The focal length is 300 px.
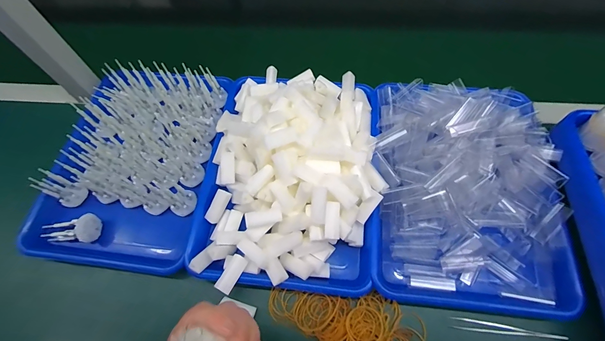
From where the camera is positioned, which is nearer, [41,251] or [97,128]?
[41,251]

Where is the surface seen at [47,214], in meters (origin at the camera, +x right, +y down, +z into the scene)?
(-0.374, 0.064, 0.444)

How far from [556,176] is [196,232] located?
491 mm

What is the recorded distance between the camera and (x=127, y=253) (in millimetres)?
430

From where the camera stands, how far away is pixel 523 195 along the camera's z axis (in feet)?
1.39

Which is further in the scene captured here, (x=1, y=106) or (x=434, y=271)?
(x=1, y=106)

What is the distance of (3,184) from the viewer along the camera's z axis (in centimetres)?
56.6

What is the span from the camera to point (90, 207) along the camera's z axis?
1.521 ft

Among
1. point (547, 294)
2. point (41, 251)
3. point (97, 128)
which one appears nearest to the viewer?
point (547, 294)

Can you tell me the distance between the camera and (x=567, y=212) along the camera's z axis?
1.254 feet

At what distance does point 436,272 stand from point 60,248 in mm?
516

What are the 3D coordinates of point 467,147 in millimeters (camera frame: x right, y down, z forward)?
(226, -31, 413)

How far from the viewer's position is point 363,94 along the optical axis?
49.7 cm

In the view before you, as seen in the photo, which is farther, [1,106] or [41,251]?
[1,106]

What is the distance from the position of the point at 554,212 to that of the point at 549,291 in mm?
97

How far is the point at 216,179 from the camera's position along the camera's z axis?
0.45m

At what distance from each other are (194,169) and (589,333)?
0.54 m

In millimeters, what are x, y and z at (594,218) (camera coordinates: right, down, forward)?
(365, 60, 378)

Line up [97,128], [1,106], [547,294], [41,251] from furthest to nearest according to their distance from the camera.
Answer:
[1,106], [97,128], [41,251], [547,294]

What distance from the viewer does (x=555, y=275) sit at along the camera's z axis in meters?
0.37

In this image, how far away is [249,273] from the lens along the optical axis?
382mm

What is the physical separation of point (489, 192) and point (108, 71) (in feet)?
2.03

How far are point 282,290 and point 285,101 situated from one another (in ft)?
0.84
